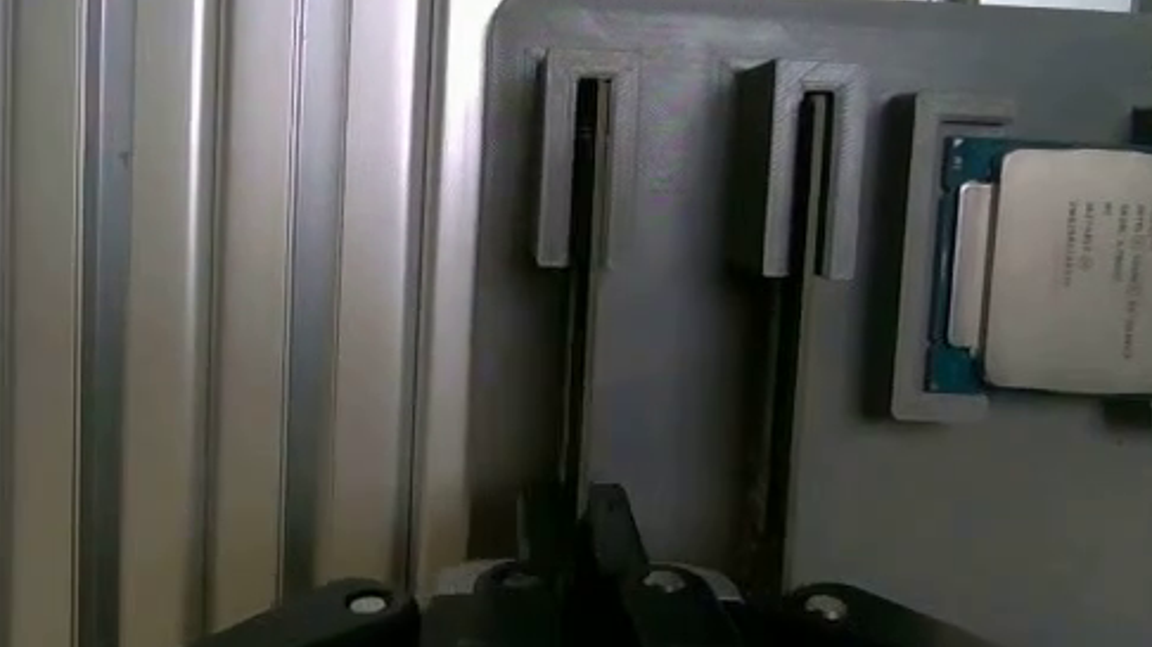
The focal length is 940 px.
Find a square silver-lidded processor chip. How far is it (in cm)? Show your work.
Position in the image: (1101, 233)
Opposite edges: (1086, 391), (1108, 151)
Size in the image = sqrt((1108 - 1086)**2 + (391 - 151)**2) = 241 px
Actual size ~ 4.2 cm
Depth = focal length * actual size / size in the image = 940 * 4.2 / 241 = 16.4 cm
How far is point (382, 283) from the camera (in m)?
0.178
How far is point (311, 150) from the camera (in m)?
0.177
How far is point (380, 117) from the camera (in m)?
0.176
